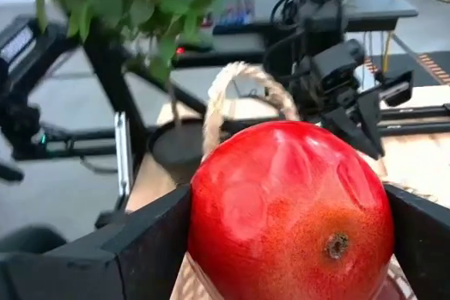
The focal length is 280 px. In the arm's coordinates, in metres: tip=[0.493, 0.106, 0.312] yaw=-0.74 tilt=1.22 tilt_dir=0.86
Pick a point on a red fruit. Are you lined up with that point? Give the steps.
Red fruit: pixel (290, 215)
Spot straight below the gripper: (290, 193)
Error right in the picture ≈ -0.002 m
Error up in the picture ≈ -0.023 m
Picture right, in the arm's axes = (cos(yaw), sin(yaw)) = (cos(-0.74), sin(-0.74)) = (0.738, -0.674)
Picture up, in the arm's axes = (-sin(yaw), cos(yaw)) = (0.674, 0.738)
Move = error right * picture right + error up * picture up = -0.002 * (0.738, -0.674) + (-0.023) * (0.674, 0.738) = (-0.017, -0.016) m
New position = tip + move = (0.493, 0.106) + (-0.017, -0.016) = (0.476, 0.090) m
Distance to move = sqrt((-0.017)^2 + (-0.016)^2) = 0.023 m
Lined up (within 0.02 m)? 0.023 >= 0.02, so no
